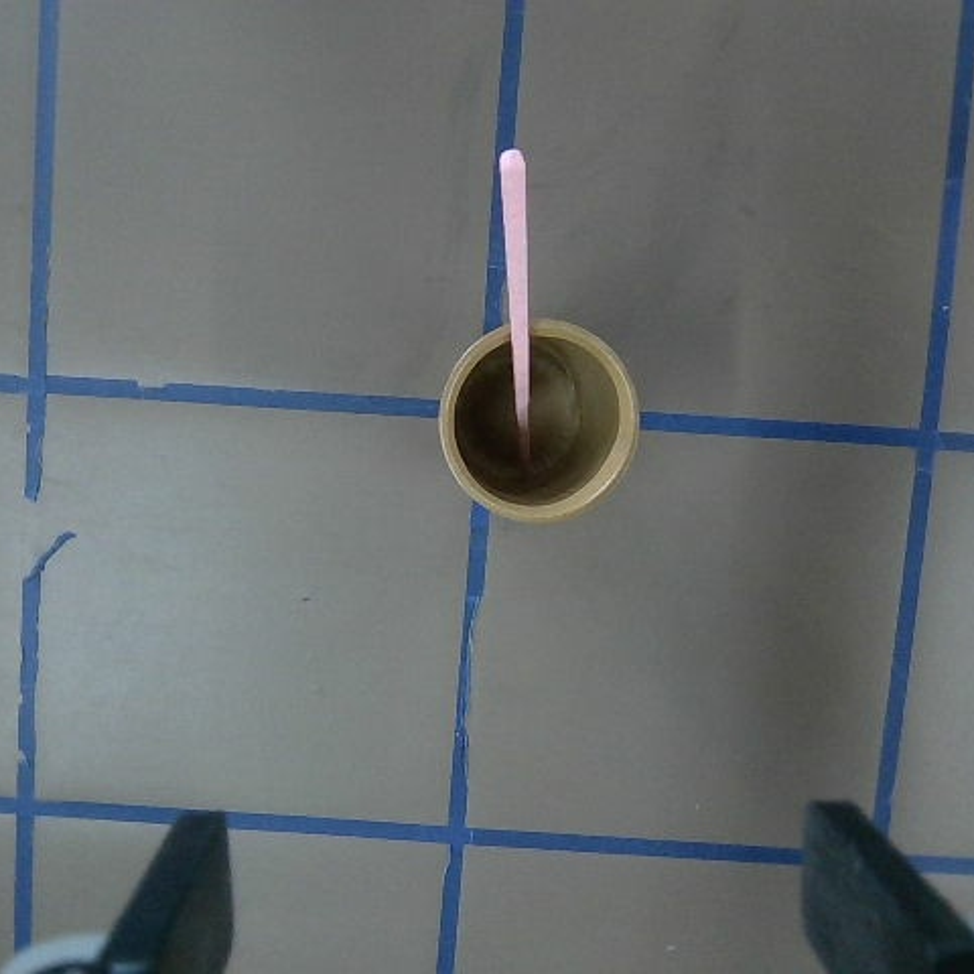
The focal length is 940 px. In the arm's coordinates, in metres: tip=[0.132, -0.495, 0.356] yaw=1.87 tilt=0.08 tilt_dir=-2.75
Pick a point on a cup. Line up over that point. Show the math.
Cup: pixel (479, 421)
Where the gripper would land: (470, 573)
Offset right in the picture ≈ 0.006 m
Offset up in the picture ≈ 0.082 m
Picture right, in the arm's axes = (cos(yaw), sin(yaw)) = (cos(1.87), sin(1.87)) = (-0.295, 0.956)
Picture up, in the arm's axes = (-sin(yaw), cos(yaw)) = (-0.956, -0.295)
Move = offset right × picture right + offset up × picture up = 0.006 × (-0.295, 0.956) + 0.082 × (-0.956, -0.295) = (-0.080, -0.018) m
New position = tip + move = (0.132, -0.495) + (-0.080, -0.018) = (0.052, -0.513) m
Distance to move = √((-0.080)² + (-0.018)²) = 0.082 m
Lined up already (within 0.02 m)? 0.082 ≥ 0.02, so no
